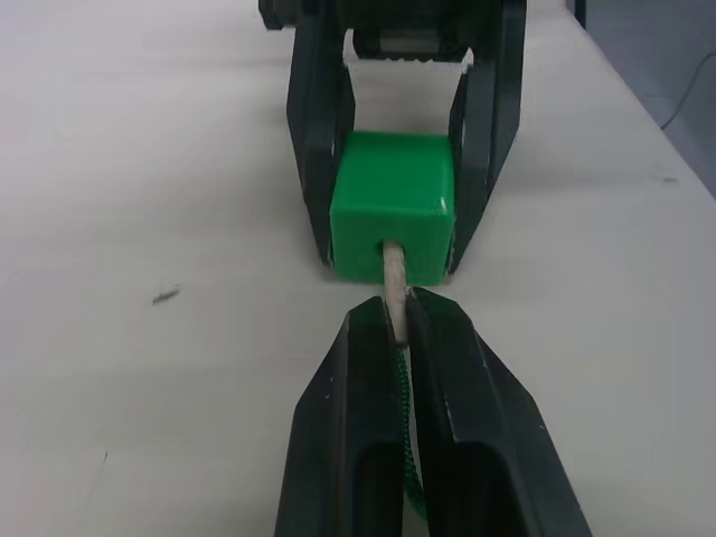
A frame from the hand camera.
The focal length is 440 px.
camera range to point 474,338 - 0.073 m
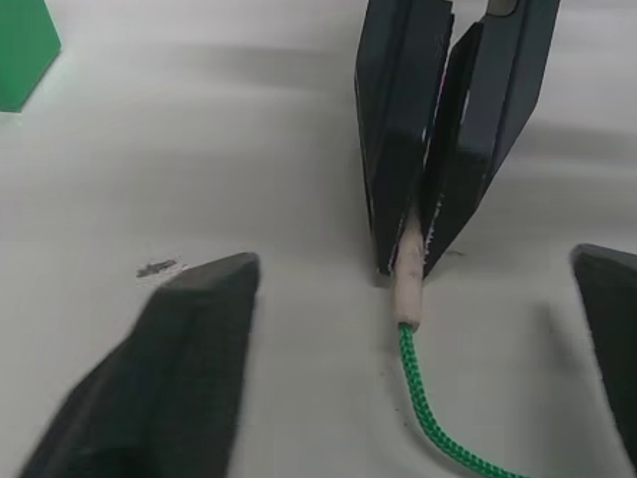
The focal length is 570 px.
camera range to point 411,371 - 0.101 m
